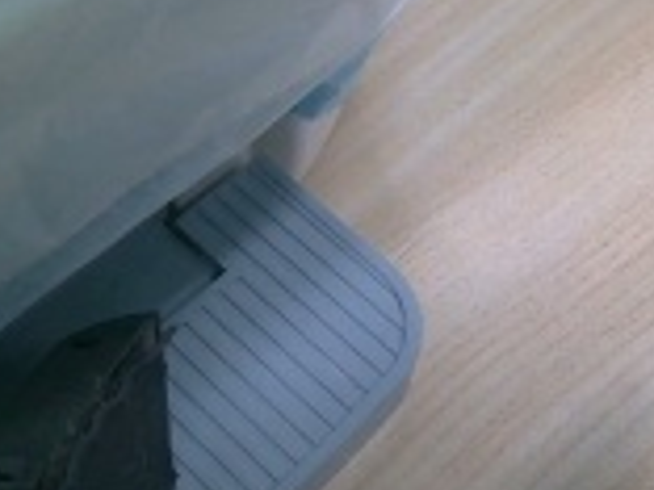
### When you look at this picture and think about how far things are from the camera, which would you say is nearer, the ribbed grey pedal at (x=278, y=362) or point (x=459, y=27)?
ribbed grey pedal at (x=278, y=362)

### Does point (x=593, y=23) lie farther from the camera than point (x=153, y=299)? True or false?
True

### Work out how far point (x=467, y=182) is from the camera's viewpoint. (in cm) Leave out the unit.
15.1

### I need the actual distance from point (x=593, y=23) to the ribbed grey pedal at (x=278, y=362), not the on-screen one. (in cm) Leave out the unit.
9.6

